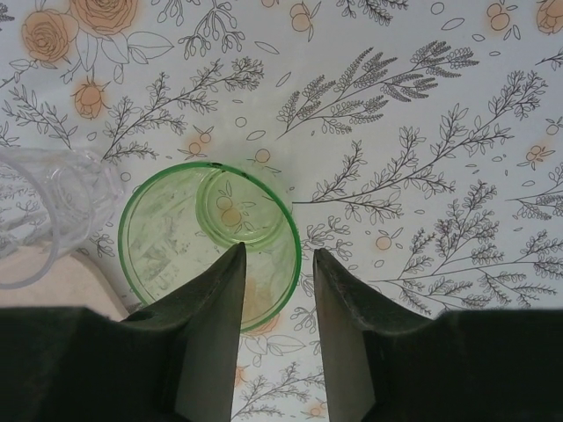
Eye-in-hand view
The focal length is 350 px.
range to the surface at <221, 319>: 9.3 cm
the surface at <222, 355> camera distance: 9.4 cm
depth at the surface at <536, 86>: 18.1 cm
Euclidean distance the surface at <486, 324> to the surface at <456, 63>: 18.6 cm
